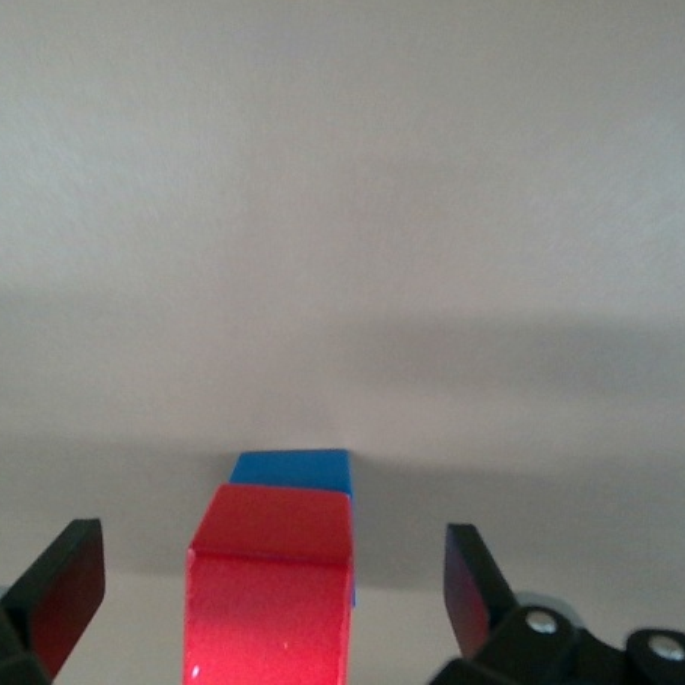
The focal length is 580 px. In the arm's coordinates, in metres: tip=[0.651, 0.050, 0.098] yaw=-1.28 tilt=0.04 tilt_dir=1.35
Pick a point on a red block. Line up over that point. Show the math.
Red block: at (270, 602)
Where the gripper would land: (300, 436)
Gap right in the image ≈ -0.005 m
Gap up in the image ≈ -0.026 m
Image right, in the arm's axes = (cos(yaw), sin(yaw)) = (cos(-1.28), sin(-1.28)) = (0.287, -0.958)
Image up, in the arm's axes = (-sin(yaw), cos(yaw)) = (0.958, 0.287)
Move = gap right × image right + gap up × image up = -0.005 × (0.287, -0.958) + (-0.026) × (0.958, 0.287) = (-0.026, -0.003) m
Target = tip + move = (0.651, 0.050) + (-0.026, -0.003) = (0.625, 0.047) m
Distance to move = √((-0.026)² + (-0.003)²) = 0.026 m
Lined up before the move (within 0.02 m)? 0.026 ≥ 0.02, so no
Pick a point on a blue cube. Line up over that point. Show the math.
Blue cube: at (292, 470)
Where the gripper would land: (300, 436)
Gap right in the image ≈ -0.003 m
Gap up in the image ≈ -0.009 m
Image right, in the arm's axes = (cos(yaw), sin(yaw)) = (cos(-1.28), sin(-1.28)) = (0.287, -0.958)
Image up, in the arm's axes = (-sin(yaw), cos(yaw)) = (0.958, 0.287)
Move = gap right × image right + gap up × image up = -0.003 × (0.287, -0.958) + (-0.009) × (0.958, 0.287) = (-0.009, 0.000) m
Target = tip + move = (0.651, 0.050) + (-0.009, 0.000) = (0.642, 0.050) m
Distance to move = √((-0.009)² + 0.000²) = 0.009 m
Lined up before the move (within 0.02 m)? 0.009 < 0.02, so yes
